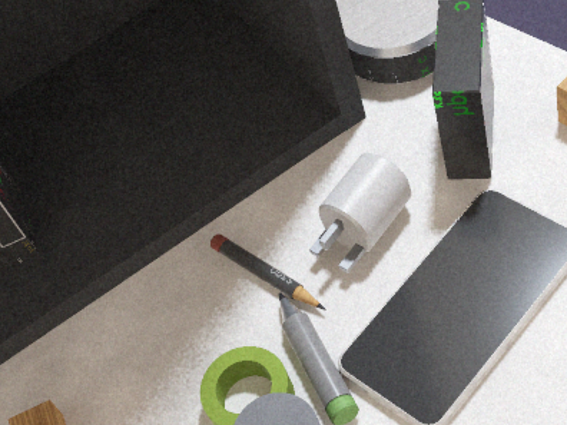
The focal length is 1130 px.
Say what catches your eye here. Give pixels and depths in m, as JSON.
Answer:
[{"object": "phone", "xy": [460, 309], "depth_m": 0.633}, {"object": "plug", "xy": [361, 206], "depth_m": 0.650}]

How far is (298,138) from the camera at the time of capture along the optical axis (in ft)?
2.361

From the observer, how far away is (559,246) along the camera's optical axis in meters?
0.642

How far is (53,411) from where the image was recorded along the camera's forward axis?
64.1 cm

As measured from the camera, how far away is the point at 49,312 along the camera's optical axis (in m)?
0.686

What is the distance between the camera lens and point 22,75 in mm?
798

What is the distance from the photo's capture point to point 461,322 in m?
0.628

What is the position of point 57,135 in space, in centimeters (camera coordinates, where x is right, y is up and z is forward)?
(-15.4, 5.3, 76.9)

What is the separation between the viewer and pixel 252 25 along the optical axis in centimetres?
77.9

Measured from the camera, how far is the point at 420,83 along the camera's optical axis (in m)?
0.745

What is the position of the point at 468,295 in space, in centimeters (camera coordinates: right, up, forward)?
(10.4, -4.7, 63.7)
